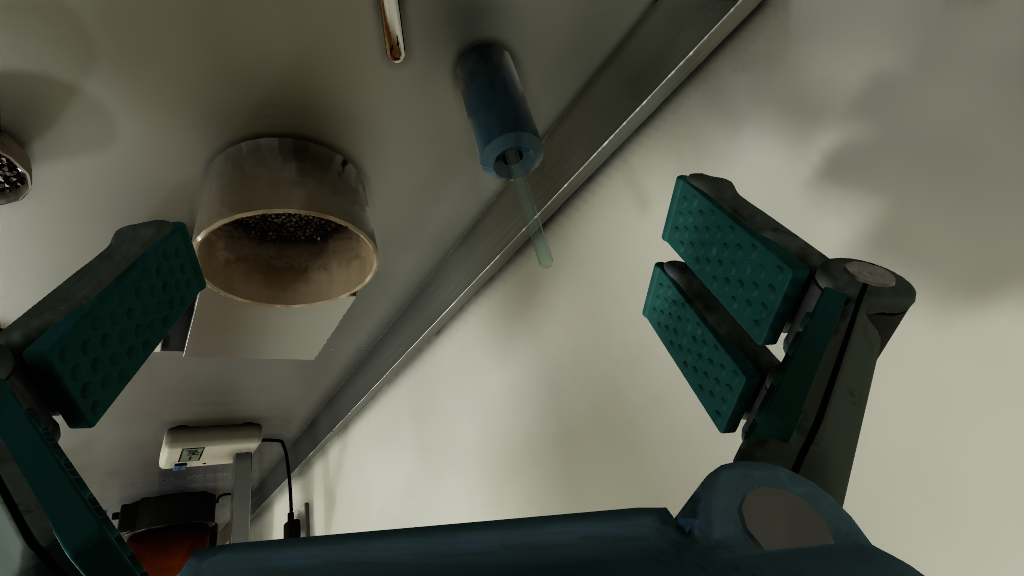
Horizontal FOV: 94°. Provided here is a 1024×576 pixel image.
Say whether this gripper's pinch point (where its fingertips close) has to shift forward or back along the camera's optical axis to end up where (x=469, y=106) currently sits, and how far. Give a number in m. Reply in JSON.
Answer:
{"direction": "forward", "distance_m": 0.193}

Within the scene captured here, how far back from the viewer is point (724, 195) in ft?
0.367

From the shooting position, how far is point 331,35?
0.307 meters

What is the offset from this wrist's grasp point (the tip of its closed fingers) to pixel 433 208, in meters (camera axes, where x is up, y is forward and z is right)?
(0.068, 0.343, -0.058)

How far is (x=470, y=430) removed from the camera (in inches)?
19.49

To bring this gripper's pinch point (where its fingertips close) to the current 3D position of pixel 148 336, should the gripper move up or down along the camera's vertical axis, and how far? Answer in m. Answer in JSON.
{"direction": "down", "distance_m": 0.020}

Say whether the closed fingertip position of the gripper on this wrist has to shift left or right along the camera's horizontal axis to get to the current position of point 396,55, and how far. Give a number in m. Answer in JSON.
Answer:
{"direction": "left", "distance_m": 0.059}

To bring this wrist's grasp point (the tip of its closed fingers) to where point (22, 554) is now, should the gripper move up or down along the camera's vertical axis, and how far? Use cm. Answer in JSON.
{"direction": "down", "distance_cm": 3.8}

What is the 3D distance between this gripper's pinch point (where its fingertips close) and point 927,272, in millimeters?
220

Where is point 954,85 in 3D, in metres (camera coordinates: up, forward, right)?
(0.090, 0.213, 0.196)

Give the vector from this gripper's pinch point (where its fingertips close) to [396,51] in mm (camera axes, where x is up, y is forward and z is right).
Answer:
(148, 194, -59)

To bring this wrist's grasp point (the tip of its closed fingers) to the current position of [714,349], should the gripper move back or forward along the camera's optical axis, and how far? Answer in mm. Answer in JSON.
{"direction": "back", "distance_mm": 19}

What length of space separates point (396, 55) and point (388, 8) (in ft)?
0.106

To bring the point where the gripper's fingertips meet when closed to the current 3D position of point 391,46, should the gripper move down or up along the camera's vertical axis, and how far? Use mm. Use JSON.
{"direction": "up", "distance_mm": 150}

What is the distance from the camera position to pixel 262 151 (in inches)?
13.48

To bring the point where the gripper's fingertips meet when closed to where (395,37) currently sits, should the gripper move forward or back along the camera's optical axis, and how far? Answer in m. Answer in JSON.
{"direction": "forward", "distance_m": 0.186}

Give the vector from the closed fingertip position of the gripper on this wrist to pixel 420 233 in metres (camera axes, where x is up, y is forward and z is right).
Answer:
(0.047, 0.372, -0.076)

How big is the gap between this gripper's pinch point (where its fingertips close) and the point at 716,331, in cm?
7.1
